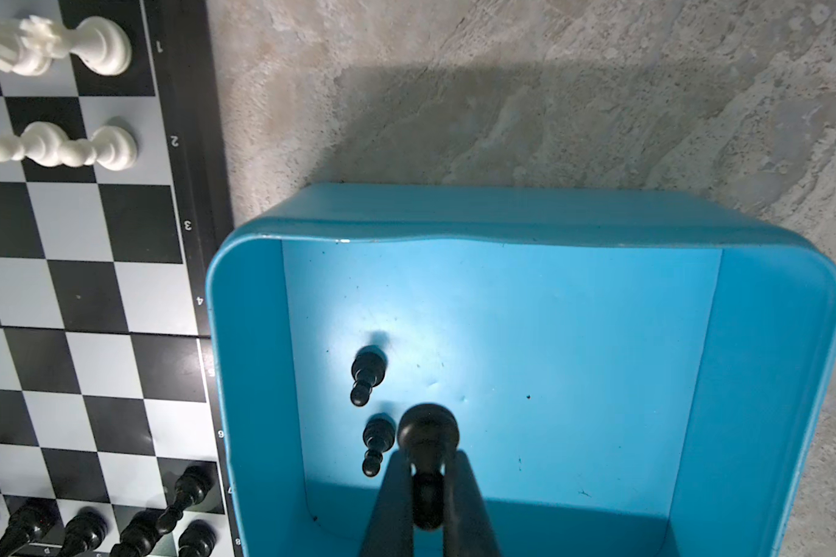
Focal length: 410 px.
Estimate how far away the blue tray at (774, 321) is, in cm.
12.7
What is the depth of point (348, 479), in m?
0.21
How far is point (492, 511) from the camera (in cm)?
21.1
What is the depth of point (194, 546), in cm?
20.7
